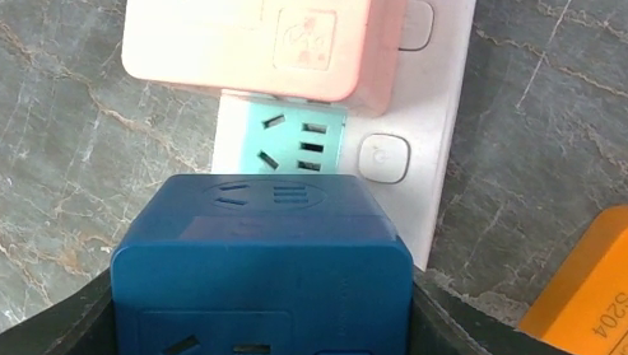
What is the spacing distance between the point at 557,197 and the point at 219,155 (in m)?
0.117

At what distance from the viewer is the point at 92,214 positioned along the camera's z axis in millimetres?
240

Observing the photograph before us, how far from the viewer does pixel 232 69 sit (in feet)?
0.411

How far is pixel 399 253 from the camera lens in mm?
106

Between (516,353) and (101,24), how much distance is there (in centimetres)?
21.4

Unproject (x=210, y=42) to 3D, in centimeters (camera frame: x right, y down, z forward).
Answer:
(-2.4, -3.1, 12.6)

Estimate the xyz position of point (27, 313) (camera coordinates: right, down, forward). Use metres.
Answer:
(-0.139, 0.066, 0.254)

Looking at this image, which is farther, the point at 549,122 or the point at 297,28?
the point at 549,122

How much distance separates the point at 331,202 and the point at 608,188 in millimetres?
112

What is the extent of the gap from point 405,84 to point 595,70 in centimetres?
6.7

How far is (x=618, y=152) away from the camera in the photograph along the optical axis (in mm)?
190

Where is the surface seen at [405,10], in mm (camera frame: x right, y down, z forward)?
(27, -51, 172)

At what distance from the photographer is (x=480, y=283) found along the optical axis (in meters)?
0.203

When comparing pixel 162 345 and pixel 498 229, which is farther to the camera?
pixel 498 229

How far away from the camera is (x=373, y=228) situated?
11.4 cm

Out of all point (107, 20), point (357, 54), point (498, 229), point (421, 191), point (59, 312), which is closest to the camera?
point (59, 312)

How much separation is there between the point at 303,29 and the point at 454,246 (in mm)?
114

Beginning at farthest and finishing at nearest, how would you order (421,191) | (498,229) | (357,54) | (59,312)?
(498,229), (421,191), (357,54), (59,312)

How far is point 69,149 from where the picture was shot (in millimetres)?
241

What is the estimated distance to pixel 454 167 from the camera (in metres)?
0.203

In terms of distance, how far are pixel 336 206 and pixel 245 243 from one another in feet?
0.099

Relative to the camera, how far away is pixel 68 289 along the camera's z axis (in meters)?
0.247

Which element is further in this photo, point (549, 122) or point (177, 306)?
point (549, 122)
